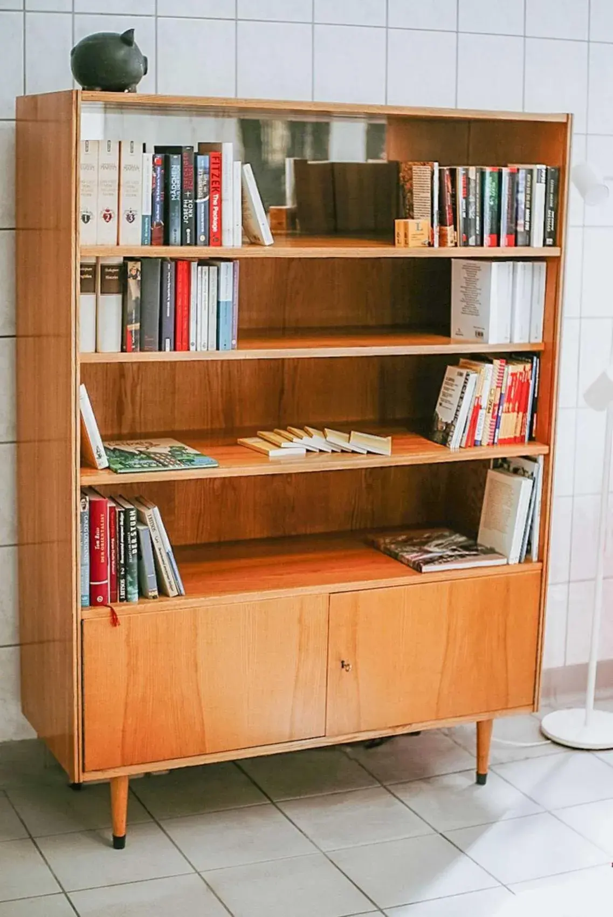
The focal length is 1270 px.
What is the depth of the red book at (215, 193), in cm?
270.9
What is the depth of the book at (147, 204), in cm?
264.6
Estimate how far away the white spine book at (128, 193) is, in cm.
263.1
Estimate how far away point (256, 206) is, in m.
2.79
